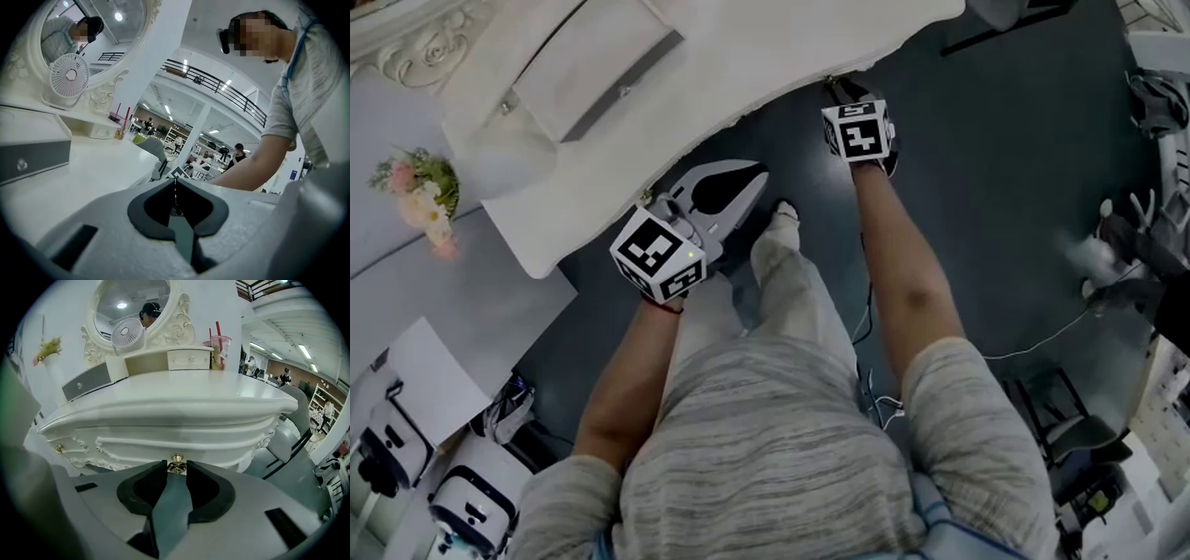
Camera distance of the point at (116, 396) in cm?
About 10.3 centimeters.

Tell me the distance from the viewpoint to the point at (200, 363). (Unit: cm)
About 29.1 centimeters from the camera.

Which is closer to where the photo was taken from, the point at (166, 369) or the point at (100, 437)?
The point at (100, 437) is the nearer one.

